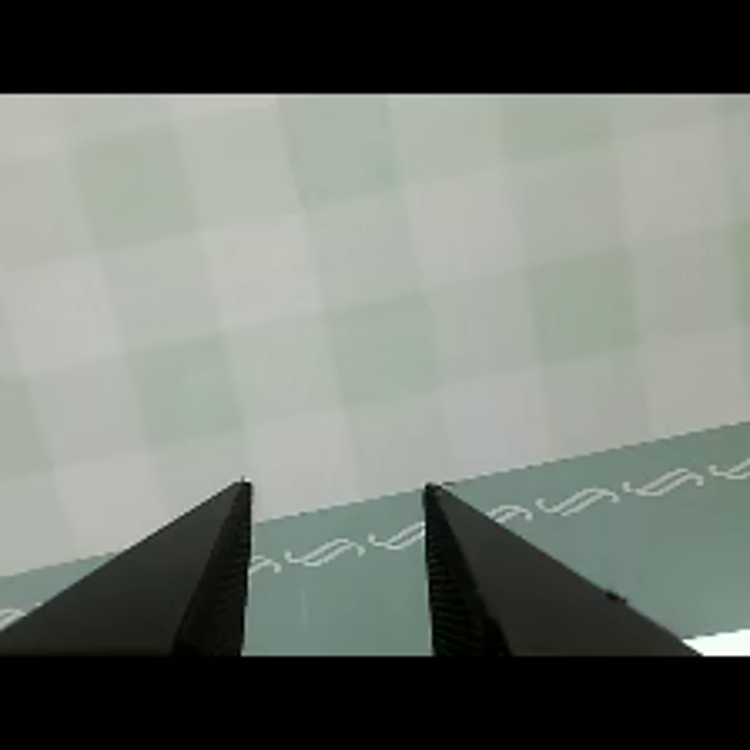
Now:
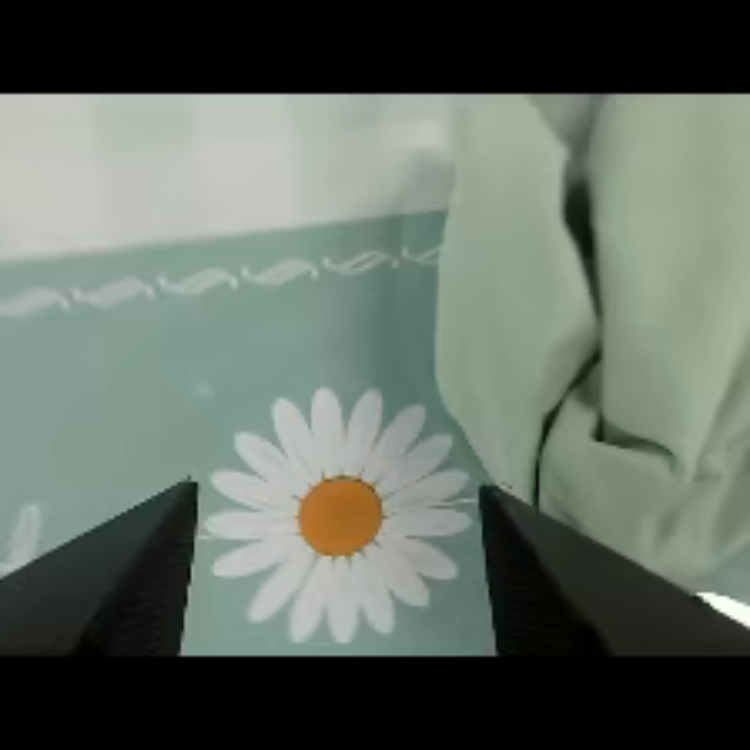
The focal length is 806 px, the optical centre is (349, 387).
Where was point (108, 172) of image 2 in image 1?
out of view
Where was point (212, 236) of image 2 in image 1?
[96, 556]
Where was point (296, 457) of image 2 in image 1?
out of view
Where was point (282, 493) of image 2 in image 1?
out of view
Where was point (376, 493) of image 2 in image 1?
out of view
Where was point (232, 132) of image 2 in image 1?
[106, 452]
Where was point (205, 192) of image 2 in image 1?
[85, 514]
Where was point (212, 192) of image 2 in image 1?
[92, 513]
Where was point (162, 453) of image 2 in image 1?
out of view
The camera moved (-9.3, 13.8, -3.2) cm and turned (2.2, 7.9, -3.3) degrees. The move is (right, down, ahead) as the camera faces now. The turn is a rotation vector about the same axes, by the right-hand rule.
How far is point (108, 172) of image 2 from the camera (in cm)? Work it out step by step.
In image 1: out of view, so can't triangulate
Depth by eye: about 33.1 cm
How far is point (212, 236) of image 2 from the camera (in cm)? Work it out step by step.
In image 1: (96, 556)
Lens distortion: small
Without the rotation = (96, 556) rotated by (-2.2, -7.9, 3.3) degrees = (-46, 580)
Parallax in y = 580 - 236 = 344 px
Pixels from centre = 580 - 387 = 193 px
Depth = (focal length * move down - pixels from centre * move ahead) / parallax = (806 * 13.8 - 193 * (-3.2)) / 344 = (11122.8 - (-617.6)) / 344 = 11740.4 / 344 = 34.1 cm
